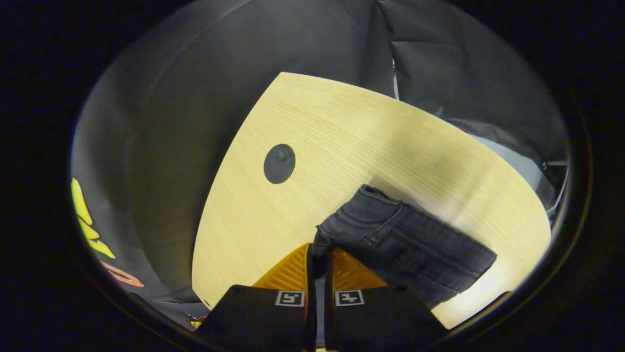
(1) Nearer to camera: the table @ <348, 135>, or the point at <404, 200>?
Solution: point at <404, 200>
